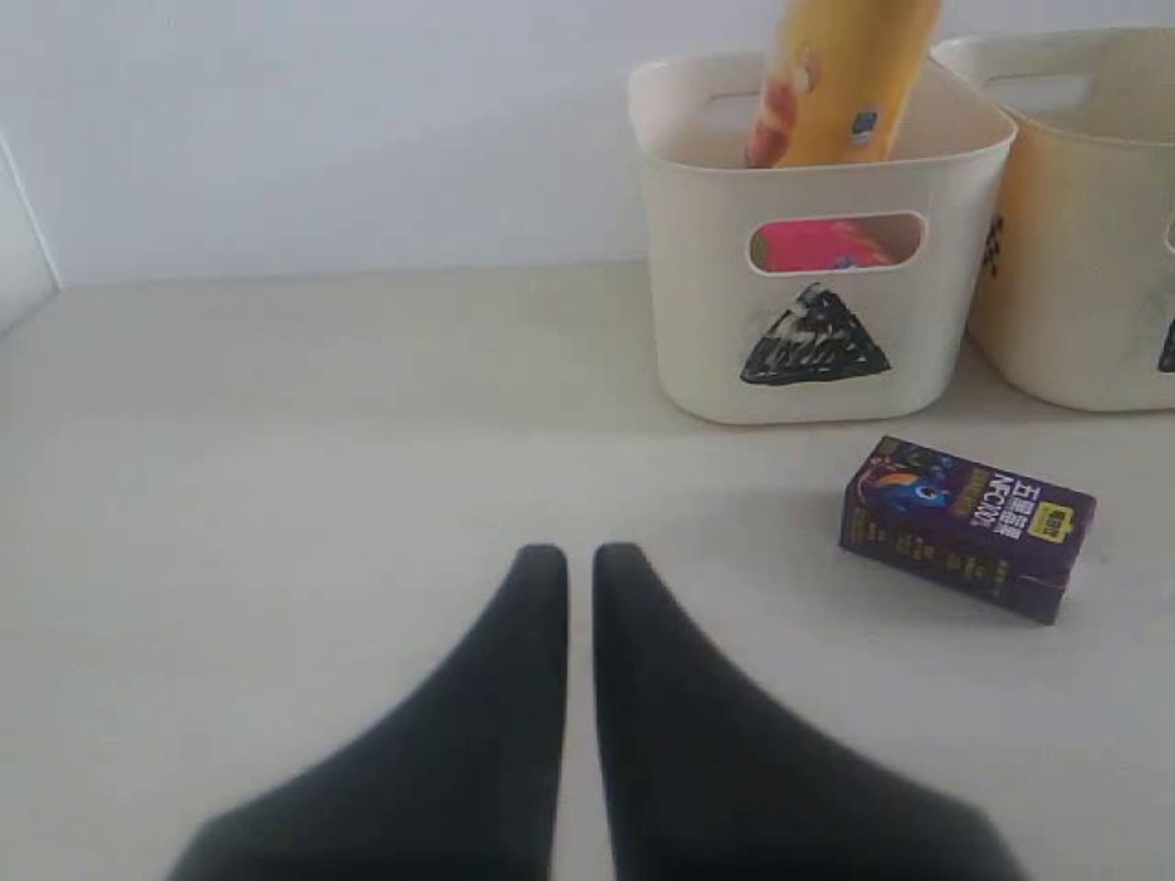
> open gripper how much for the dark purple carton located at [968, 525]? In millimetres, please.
56 millimetres
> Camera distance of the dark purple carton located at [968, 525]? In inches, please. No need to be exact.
14 inches
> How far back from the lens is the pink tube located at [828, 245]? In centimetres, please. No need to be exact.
46 centimetres
